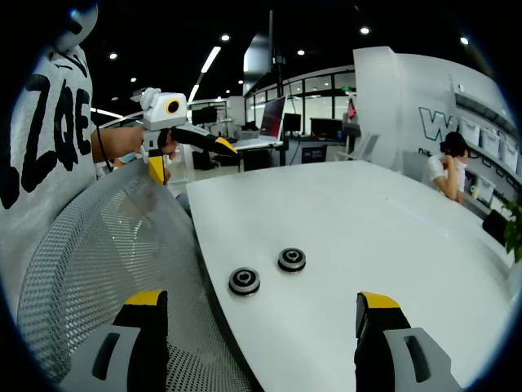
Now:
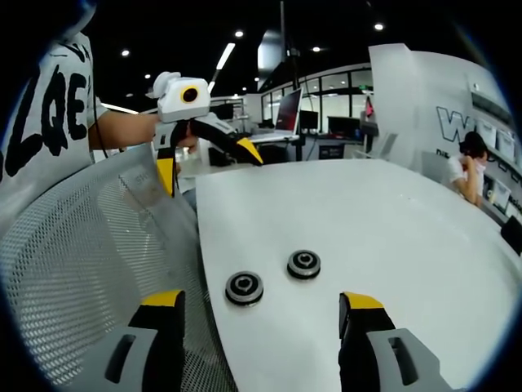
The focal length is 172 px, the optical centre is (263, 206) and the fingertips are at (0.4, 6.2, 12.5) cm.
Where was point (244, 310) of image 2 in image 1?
[245, 300]
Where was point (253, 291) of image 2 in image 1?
[252, 283]
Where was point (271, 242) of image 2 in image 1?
[261, 241]
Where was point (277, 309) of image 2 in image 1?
[272, 299]
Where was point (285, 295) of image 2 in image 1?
[278, 286]
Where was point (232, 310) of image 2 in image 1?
[236, 300]
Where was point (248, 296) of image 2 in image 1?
[248, 287]
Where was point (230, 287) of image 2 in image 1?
[232, 280]
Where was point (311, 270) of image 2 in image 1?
[297, 264]
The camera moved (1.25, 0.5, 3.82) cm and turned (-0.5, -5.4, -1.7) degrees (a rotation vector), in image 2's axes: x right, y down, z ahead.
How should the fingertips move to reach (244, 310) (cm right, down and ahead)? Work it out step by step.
In image 1: (245, 300)
Lens distortion: significant, but it mostly cancels in the depth
Corrected for the turn = (245, 300) rotated by (0.5, 5.4, 1.7) degrees = (259, 297)
Disparity in x = 259 - 244 = 15 px
Pixels from centre = 259 - 263 = -4 px
Depth = (focal length × move right - pixels from centre × move ahead) / disparity = (172 × 1.25 - (-4) × 3.82) / 15 = (215 - (-15.28)) / 15 = 230.28 / 15 = 15.4 cm
Right of the camera ≈ -2.0 cm
Down from the camera ≈ 10.9 cm
Offset = (right, down, depth) - fingertips = (-2.0, 10.9, 15.4) - (0.4, 6.2, 12.5) = (-2.4, 4.7, 2.9) cm
Is that point where the fingertips would close? no
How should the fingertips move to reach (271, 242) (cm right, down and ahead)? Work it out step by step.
In image 1: (261, 241)
Lens distortion: small
Corrected for the turn = (261, 241) rotated by (0.5, 5.4, 1.7) degrees = (276, 240)
Disparity in x = 276 - 271 = 5 px, too small to triangulate
Estimated depth ≈ 26.8 cm
Right of the camera ≈ 1.1 cm
Down from the camera ≈ 5.7 cm
Offset = (right, down, depth) - fingertips = (1.1, 5.7, 26.8) - (0.4, 6.2, 12.5) = (0.7, -0.5, 14.3) cm
Is that point where the fingertips would close? no
